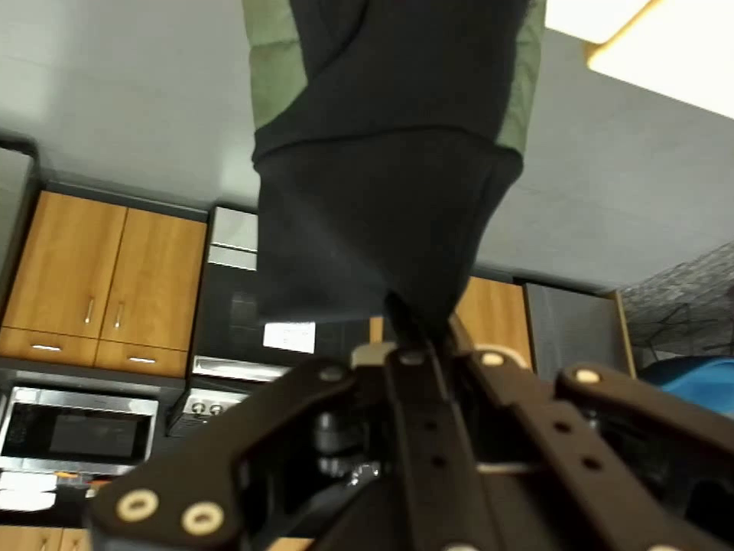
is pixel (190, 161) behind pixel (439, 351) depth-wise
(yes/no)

yes

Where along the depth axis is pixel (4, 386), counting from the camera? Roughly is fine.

I'd say 2.1 m.

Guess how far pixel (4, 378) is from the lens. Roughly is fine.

Roughly 2.0 m.

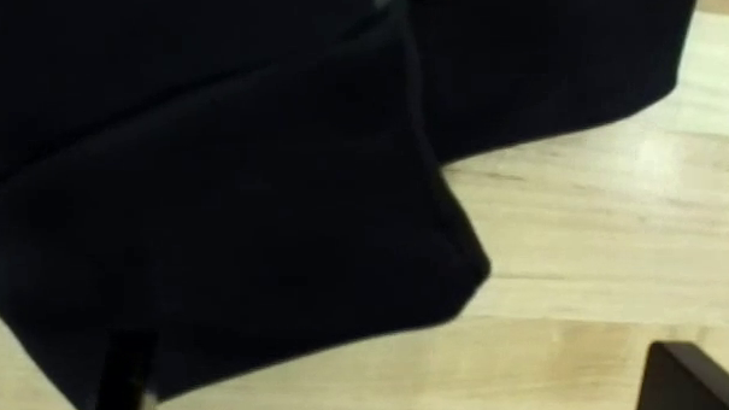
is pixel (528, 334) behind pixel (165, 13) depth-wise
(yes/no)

yes

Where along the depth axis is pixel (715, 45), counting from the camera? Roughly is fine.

I'd say 0.2 m.

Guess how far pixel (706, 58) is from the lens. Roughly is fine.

Roughly 0.2 m.

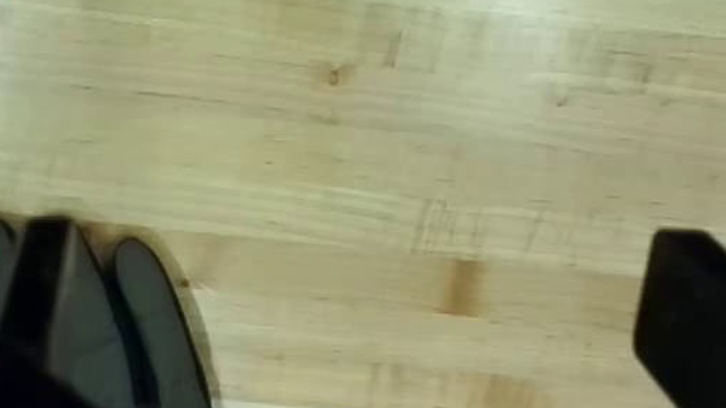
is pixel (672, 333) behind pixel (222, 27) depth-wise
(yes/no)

no

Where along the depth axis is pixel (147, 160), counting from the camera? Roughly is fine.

I'd say 0.4 m.

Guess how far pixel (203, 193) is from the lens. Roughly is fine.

Roughly 0.4 m.

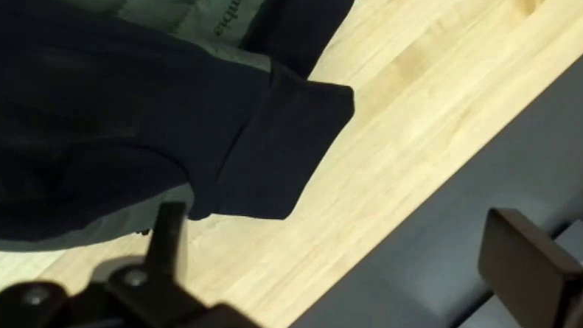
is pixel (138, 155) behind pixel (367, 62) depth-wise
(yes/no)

no

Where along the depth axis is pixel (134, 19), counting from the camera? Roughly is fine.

I'd say 0.2 m.

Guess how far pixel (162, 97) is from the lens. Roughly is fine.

Roughly 0.2 m.

